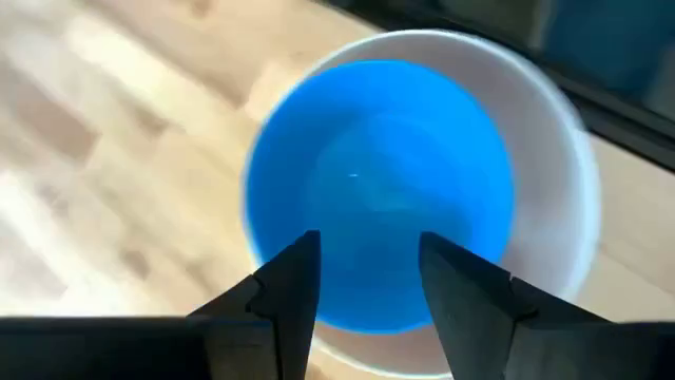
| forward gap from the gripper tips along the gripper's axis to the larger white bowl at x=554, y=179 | 4.5 cm |
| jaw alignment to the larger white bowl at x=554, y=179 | right by 8.3 cm, then up by 1.1 cm |
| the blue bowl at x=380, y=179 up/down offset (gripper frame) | up by 0.1 cm |
